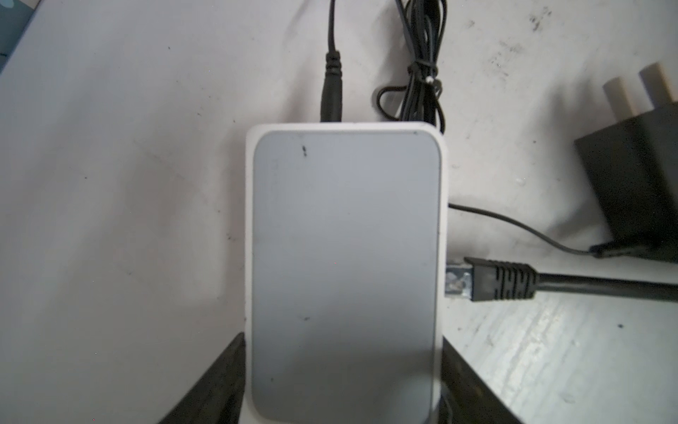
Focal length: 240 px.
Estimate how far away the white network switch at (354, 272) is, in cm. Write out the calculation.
True size ≈ 6.7 cm
Endpoints: (245, 272), (444, 273)
Apparent size = √((444 - 245)² + (273 - 272)²) = 199 px
Depth = focal length · true size / apparent size = 240 · 6.7 / 199 = 8.1 cm
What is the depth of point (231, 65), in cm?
12.4
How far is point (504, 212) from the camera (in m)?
0.10
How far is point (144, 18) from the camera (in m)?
0.13
